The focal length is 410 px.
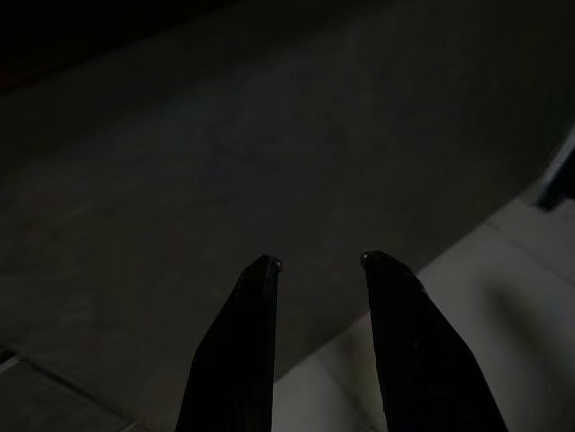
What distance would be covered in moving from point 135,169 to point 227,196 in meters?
0.086

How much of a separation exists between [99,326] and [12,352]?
0.060m

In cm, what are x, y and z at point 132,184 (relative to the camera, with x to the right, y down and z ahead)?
(-10.2, -2.1, 26.8)

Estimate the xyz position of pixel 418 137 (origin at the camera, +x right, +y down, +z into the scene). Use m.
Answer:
(0.148, -0.090, 0.464)

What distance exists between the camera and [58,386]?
36.0 cm

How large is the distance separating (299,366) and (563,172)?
743mm

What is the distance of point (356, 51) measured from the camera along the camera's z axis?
1.036 feet

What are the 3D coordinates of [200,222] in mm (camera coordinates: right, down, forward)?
(-71, 4, 331)

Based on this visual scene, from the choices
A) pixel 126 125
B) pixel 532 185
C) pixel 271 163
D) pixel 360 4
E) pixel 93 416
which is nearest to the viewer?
pixel 126 125

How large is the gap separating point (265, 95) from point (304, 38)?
1.82 inches

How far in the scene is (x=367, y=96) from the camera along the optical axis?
36.1 cm

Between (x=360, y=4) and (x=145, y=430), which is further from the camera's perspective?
(x=145, y=430)

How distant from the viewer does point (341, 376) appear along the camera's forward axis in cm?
79.0

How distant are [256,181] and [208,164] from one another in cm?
5.5

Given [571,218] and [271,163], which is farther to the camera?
[571,218]

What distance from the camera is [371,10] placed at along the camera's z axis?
29.9 centimetres

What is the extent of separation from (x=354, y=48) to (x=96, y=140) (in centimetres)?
19.8

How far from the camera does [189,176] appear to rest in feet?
0.962

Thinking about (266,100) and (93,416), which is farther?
(93,416)

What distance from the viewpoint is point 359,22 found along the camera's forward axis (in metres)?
0.299

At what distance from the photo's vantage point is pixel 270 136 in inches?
12.50

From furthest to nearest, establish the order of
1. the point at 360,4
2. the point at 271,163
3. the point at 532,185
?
the point at 532,185, the point at 271,163, the point at 360,4

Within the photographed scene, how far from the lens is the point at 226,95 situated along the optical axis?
0.881 feet
